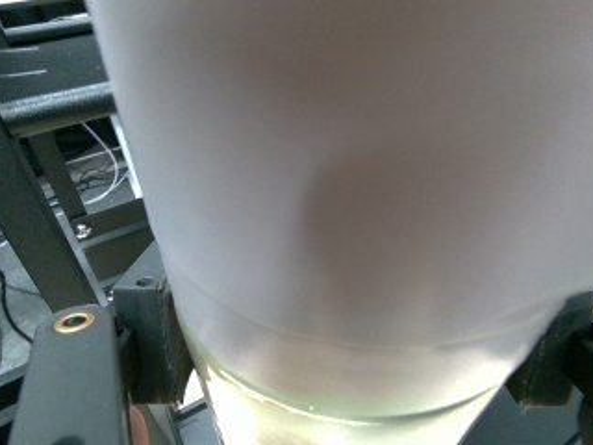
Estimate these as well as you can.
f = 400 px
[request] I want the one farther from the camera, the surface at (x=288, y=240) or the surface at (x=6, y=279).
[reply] the surface at (x=6, y=279)
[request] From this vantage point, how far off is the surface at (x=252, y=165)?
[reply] 45 mm
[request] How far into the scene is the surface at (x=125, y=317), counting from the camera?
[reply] 74 mm
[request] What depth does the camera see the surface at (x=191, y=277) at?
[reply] 62 mm
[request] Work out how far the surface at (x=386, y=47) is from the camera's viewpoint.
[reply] 36 mm
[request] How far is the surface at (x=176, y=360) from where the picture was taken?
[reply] 79 mm
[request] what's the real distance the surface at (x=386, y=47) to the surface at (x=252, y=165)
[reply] 18 mm
